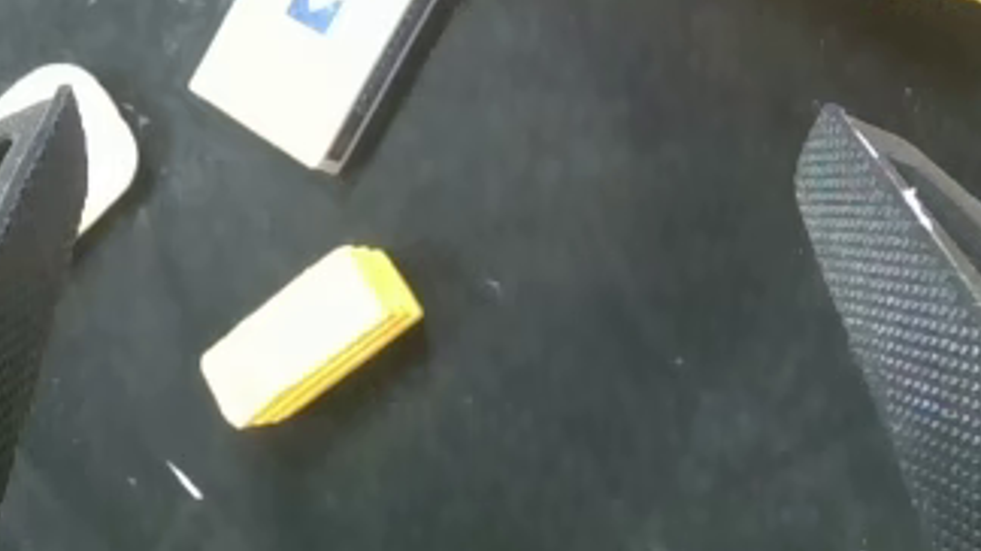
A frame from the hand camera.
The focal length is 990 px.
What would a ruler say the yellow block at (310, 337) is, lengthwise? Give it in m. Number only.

0.072

